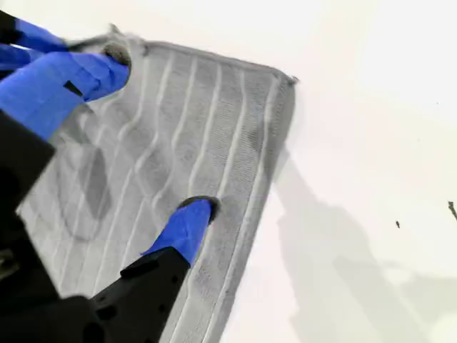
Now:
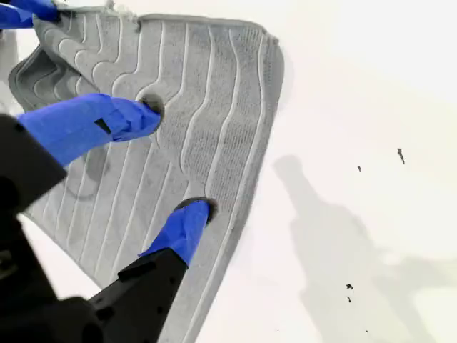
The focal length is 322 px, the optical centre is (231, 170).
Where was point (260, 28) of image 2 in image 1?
[279, 71]
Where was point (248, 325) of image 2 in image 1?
out of view
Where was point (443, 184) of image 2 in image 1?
out of view
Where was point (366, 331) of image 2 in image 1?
out of view
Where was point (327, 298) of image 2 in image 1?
out of view
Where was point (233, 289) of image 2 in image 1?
out of view
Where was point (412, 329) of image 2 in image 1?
out of view
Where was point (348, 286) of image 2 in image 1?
out of view
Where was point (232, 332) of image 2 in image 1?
out of view
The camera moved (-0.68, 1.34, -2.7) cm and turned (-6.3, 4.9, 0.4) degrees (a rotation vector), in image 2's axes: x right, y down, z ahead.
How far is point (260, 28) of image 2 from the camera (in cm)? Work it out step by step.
Same point in image 1: (279, 71)
Lens distortion: small
Without the rotation = (279, 71) rotated by (6.3, -4.9, -0.4) degrees = (252, 32)
Shift in x = 252 - 260 = -8 px, too small to triangulate
Depth by eye ≈ 20.3 cm
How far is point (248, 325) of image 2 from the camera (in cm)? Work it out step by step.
Same point in image 1: out of view, so can't triangulate
Depth by eye ≈ 25.1 cm
